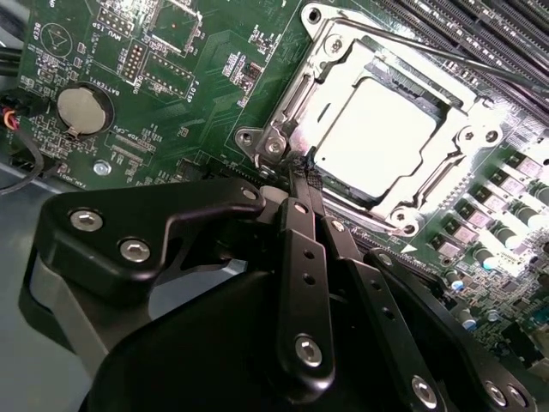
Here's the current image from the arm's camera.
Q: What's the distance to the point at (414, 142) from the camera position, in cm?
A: roughly 14.5 cm
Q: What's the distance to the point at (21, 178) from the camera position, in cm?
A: roughly 15.4 cm
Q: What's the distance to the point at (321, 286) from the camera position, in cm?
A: roughly 8.3 cm
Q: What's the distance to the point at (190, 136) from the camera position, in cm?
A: roughly 15.2 cm
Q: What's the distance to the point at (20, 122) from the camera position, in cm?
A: roughly 15.0 cm
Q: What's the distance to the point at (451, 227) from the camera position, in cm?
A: roughly 16.9 cm
